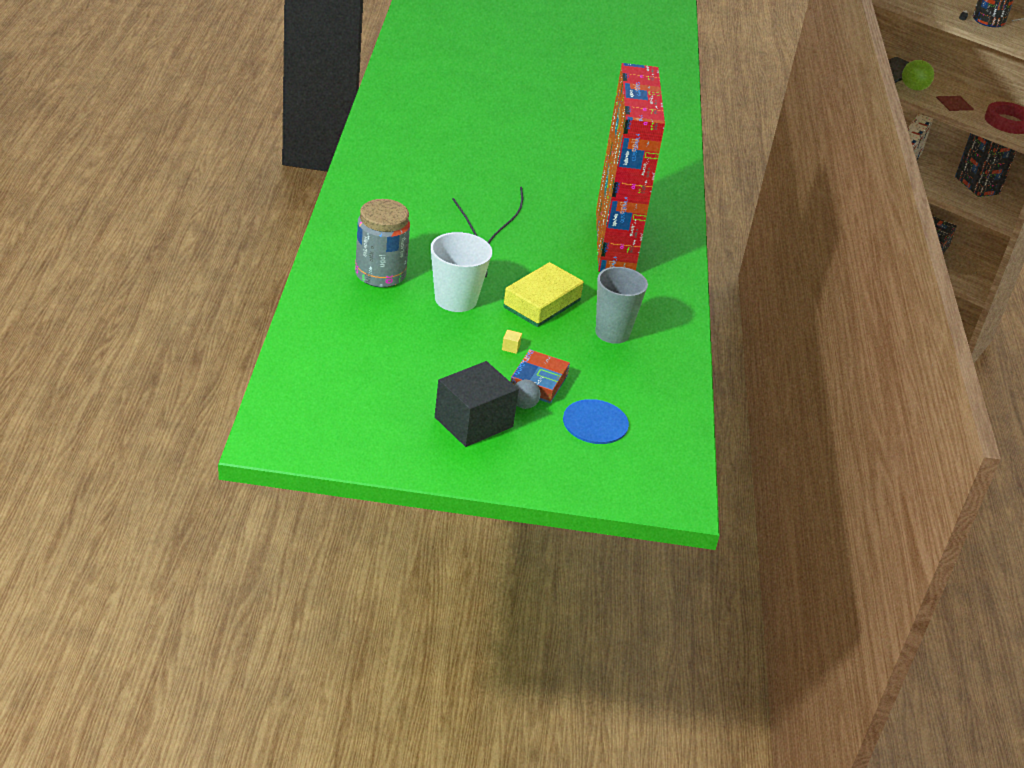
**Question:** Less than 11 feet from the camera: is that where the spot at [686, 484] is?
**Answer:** yes

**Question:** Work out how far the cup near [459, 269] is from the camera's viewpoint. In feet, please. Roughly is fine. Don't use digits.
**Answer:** seven feet

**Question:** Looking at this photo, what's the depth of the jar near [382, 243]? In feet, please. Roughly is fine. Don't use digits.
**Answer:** seven feet

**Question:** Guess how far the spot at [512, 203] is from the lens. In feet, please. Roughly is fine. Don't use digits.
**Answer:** eight feet

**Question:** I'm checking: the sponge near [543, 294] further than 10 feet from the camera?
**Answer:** no

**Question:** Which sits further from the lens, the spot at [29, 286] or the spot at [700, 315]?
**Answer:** the spot at [29, 286]

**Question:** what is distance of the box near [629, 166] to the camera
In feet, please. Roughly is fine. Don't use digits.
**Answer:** seven feet

